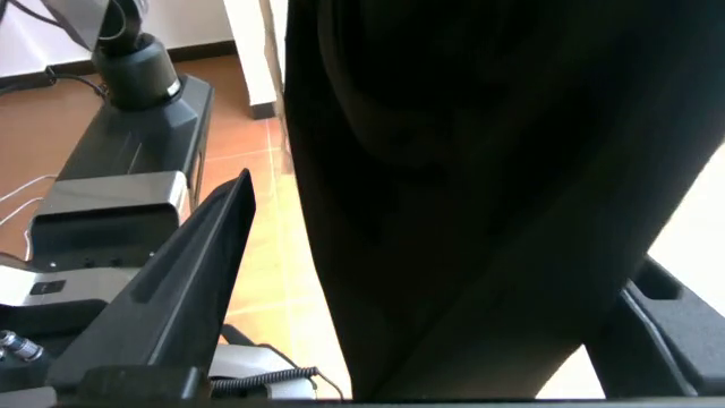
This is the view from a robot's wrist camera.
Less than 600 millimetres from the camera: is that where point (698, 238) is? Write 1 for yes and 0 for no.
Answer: 0
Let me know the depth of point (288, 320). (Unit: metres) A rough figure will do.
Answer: Close to 1.15 metres.
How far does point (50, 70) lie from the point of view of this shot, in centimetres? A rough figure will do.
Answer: Looks like 203 centimetres.
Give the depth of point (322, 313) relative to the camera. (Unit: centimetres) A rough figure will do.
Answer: The camera is 116 centimetres from point (322, 313).
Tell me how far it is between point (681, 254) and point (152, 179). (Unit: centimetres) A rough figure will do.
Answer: About 128 centimetres.
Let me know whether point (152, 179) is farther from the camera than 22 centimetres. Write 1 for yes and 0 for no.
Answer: 1
